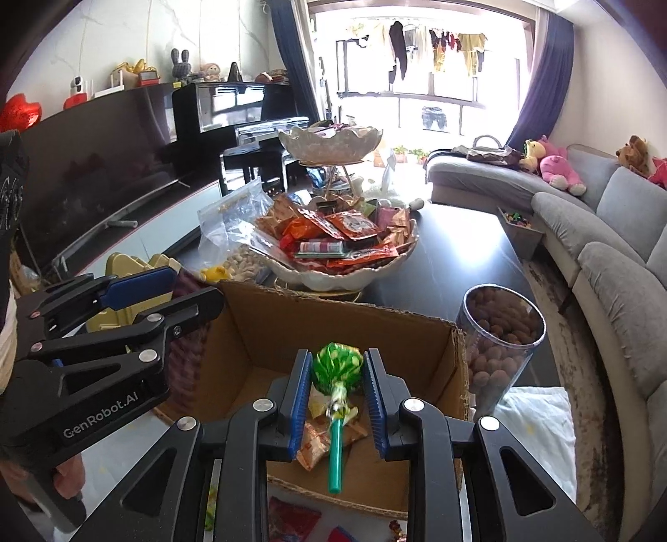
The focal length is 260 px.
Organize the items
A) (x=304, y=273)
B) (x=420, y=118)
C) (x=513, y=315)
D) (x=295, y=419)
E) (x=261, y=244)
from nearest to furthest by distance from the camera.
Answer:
(x=295, y=419) < (x=513, y=315) < (x=304, y=273) < (x=261, y=244) < (x=420, y=118)

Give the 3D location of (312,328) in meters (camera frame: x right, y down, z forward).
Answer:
(-0.023, 0.039, 0.238)

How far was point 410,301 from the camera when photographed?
43.7 cm

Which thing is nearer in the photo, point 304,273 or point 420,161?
point 304,273

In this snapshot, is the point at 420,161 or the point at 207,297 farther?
the point at 420,161

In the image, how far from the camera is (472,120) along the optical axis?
2.759 meters

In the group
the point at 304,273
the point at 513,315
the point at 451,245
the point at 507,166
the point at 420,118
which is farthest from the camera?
the point at 420,118

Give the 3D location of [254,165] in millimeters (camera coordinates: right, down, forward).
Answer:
(-658, -968, 1812)

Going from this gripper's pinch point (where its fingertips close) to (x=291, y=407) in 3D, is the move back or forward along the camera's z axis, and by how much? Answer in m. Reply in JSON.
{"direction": "back", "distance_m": 0.052}

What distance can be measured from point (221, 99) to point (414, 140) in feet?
9.795

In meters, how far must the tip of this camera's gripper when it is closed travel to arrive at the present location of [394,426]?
0.060

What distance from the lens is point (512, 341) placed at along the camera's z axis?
0.226 metres

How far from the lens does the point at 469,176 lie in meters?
1.369

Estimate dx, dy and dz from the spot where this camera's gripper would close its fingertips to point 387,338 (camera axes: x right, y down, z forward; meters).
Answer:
(0.042, 0.007, 0.086)

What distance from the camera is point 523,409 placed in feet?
0.789

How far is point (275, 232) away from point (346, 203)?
15.7 centimetres

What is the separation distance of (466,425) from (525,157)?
2385 mm

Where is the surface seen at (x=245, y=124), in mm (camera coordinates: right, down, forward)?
(-561, -1000, 1277)

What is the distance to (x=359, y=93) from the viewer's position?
310.5 centimetres

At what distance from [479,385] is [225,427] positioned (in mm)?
238

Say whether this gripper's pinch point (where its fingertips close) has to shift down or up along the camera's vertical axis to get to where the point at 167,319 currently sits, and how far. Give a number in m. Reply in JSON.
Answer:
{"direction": "up", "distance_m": 0.022}

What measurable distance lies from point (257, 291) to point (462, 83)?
3980 mm

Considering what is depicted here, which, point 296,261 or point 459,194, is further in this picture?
point 459,194

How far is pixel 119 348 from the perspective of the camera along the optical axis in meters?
0.072

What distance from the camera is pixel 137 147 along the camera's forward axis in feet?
3.592

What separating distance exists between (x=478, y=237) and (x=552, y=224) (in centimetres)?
82.6

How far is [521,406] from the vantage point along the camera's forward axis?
246mm
